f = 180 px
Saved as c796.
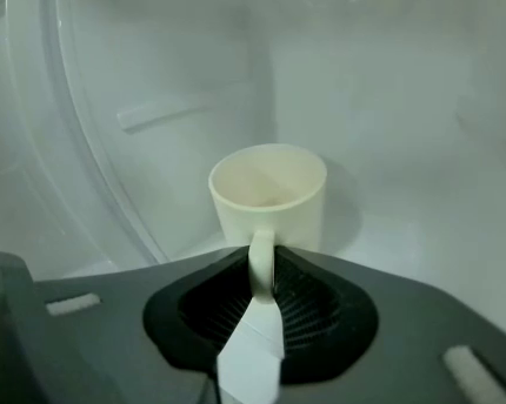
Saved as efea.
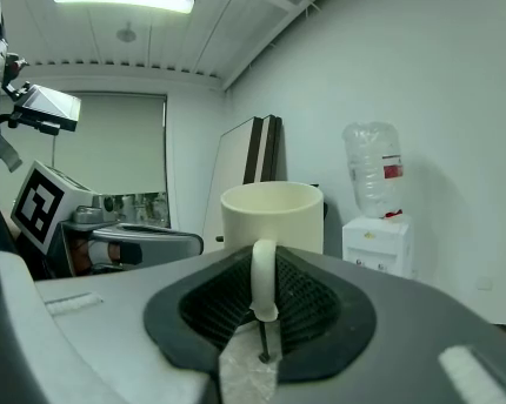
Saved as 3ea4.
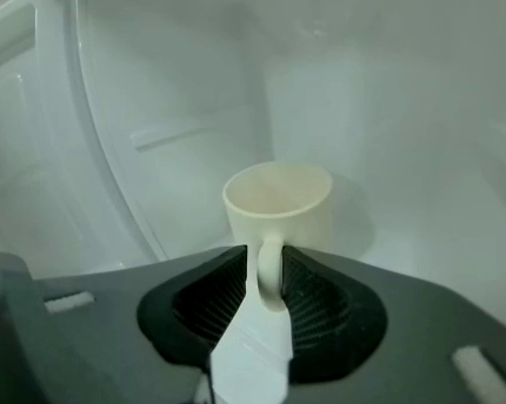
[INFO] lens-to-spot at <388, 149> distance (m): 0.24
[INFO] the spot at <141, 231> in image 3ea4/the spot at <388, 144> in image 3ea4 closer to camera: spot at <388, 144> in image 3ea4
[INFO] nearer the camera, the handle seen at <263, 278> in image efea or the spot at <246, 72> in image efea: handle seen at <263, 278> in image efea
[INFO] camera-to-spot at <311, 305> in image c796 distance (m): 0.08
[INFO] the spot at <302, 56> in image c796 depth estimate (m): 0.25
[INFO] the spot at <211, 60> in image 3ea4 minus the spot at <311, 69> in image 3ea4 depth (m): 0.07
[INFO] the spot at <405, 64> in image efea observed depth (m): 0.64
